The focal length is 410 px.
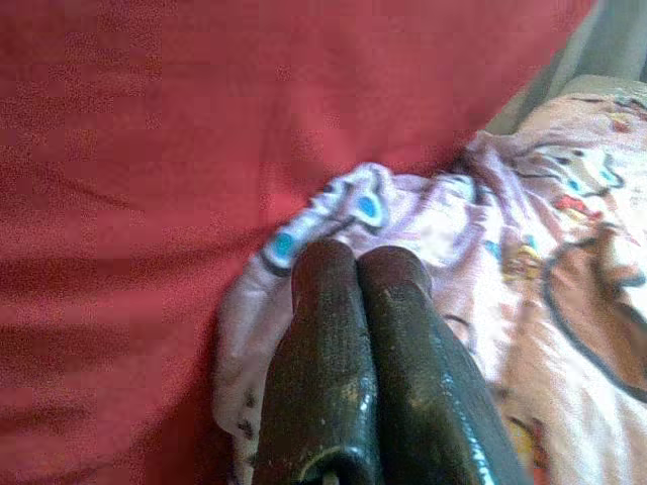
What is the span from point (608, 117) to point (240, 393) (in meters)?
0.98

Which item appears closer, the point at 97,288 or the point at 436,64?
the point at 97,288

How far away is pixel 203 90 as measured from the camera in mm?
185

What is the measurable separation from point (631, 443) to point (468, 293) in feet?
0.53

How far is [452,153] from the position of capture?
73.8 cm

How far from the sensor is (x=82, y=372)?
251 mm

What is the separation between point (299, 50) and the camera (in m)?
0.22

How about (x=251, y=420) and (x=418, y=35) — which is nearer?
(x=418, y=35)

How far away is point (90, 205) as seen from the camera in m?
0.18

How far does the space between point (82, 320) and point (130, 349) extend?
69 millimetres

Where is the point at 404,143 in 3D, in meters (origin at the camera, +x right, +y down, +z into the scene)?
(0.105, -0.126, 0.531)

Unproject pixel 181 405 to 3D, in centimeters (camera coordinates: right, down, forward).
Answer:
(-14.1, 16.3, 40.1)

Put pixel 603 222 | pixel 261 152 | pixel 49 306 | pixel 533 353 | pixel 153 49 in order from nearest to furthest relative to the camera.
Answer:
pixel 153 49 < pixel 49 306 < pixel 261 152 < pixel 533 353 < pixel 603 222

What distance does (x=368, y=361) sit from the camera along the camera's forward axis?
0.06 metres

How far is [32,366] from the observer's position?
0.702 ft

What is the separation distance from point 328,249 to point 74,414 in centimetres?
27.4

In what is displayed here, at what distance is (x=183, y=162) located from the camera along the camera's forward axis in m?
0.20

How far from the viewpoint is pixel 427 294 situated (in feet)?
0.24

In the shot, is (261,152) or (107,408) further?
(107,408)

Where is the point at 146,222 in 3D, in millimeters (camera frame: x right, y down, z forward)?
(-91, -9, 209)

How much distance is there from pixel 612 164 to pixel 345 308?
881mm

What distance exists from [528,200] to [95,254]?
2.043 ft

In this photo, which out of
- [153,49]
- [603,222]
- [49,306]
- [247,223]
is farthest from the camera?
[603,222]
